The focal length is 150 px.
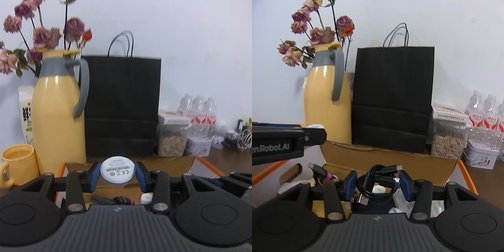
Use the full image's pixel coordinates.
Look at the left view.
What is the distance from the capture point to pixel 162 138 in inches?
18.76

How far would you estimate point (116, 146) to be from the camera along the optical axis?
1.540 ft

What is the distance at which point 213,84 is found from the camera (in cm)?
57.7

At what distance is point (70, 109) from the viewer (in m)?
0.295

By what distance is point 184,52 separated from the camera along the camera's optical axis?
52.5cm

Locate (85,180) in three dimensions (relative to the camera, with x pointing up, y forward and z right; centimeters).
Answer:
(-4.0, 9.9, -2.9)

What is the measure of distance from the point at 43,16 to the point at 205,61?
741mm

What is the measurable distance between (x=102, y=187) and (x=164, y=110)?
0.370m

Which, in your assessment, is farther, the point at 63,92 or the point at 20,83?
the point at 20,83

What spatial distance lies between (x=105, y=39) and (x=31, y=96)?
0.341m

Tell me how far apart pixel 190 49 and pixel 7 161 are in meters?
0.742

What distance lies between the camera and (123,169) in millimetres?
134

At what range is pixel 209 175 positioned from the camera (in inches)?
11.35

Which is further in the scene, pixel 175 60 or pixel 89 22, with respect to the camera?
pixel 175 60

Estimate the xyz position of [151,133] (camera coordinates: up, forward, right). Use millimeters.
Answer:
(-25, 472, 84)

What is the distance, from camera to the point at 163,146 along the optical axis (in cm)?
48.1

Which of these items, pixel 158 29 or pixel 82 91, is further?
pixel 158 29

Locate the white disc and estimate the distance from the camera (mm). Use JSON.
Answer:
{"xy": [117, 171], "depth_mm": 132}
